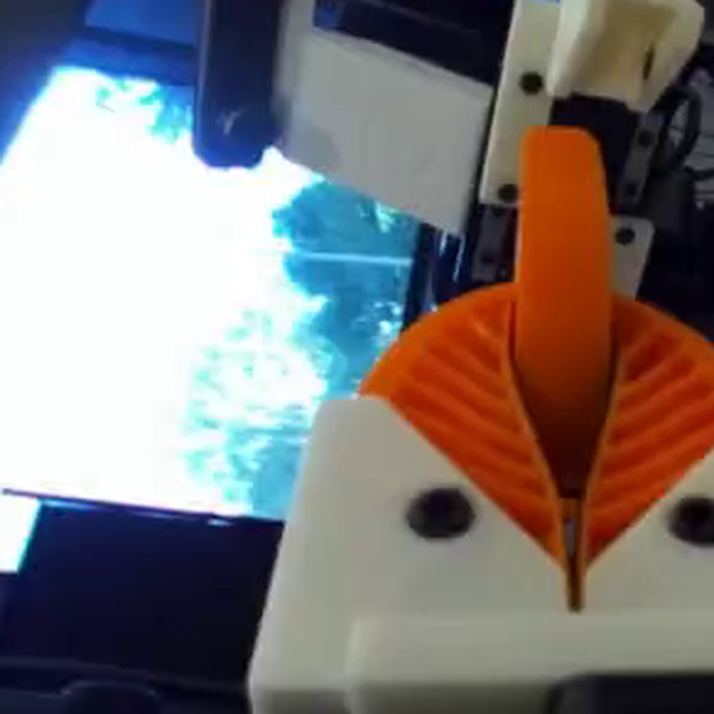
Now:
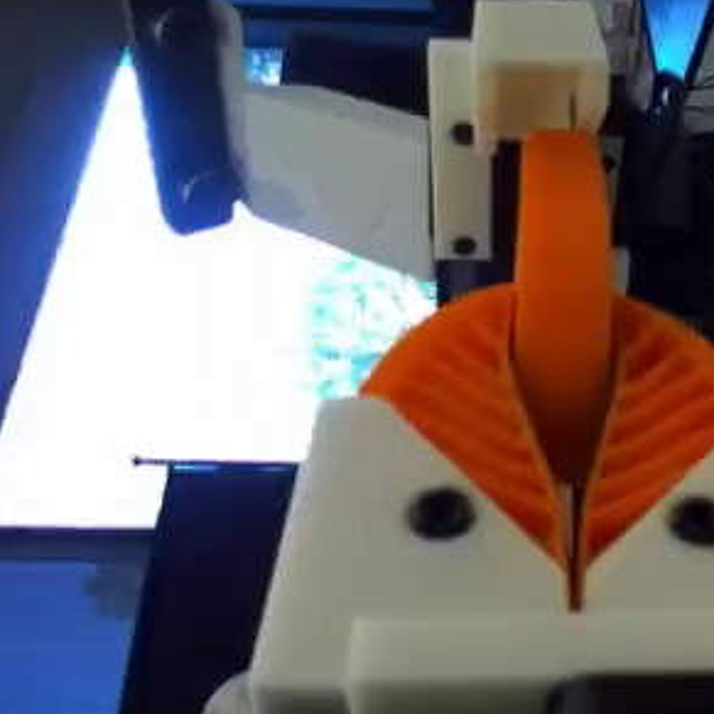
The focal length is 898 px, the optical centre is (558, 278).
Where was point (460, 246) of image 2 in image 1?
[505, 193]
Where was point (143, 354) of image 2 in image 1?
[25, 382]
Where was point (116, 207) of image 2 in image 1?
[22, 226]
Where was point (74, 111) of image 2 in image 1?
out of view
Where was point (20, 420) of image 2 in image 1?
out of view
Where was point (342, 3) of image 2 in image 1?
hidden
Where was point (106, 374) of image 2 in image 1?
out of view
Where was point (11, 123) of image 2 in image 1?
out of view
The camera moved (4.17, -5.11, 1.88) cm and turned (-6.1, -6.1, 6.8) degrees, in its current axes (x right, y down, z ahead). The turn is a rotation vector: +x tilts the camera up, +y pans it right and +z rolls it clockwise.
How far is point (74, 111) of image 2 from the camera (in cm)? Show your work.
Match in image 1: out of view, so can't triangulate
Estimated depth ≈ 299.9 cm
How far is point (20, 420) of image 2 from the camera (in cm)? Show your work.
Match in image 1: out of view, so can't triangulate
Estimated depth ≈ 251.9 cm
